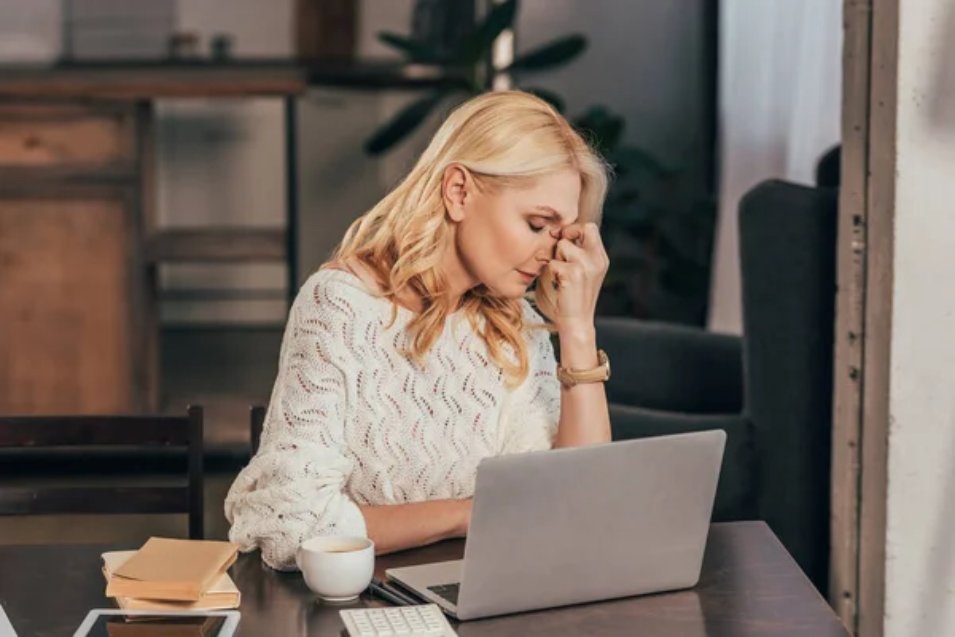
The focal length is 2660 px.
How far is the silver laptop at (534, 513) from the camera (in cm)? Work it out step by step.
Opposite edges: (384, 571), (710, 526)
True size ≈ 36.3 cm
Apparent size = √((710 − 384)² + (571 − 526)²) = 329 px
Distance from the camera = focal length × true size / apparent size = 2660 × 36.3 / 329 = 293.5 cm
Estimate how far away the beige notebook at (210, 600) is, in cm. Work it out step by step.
Opposite edges: (105, 580), (233, 580)
True size ≈ 14.1 cm
Apparent size = 233 − 105 = 128 px
Distance from the camera = focal length × true size / apparent size = 2660 × 14.1 / 128 = 293.0 cm
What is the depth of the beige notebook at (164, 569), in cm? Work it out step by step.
Opposite edges: (106, 595), (238, 547)
True size ≈ 15.6 cm
Apparent size = √((238 − 106)² + (595 − 547)²) = 140 px
Distance from the camera = focal length × true size / apparent size = 2660 × 15.6 / 140 = 296.4 cm
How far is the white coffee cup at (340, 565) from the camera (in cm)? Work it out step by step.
Opposite edges: (296, 563), (374, 563)
True size ≈ 8.7 cm
Apparent size = 374 − 296 = 78 px
Distance from the camera = focal length × true size / apparent size = 2660 × 8.7 / 78 = 296.7 cm
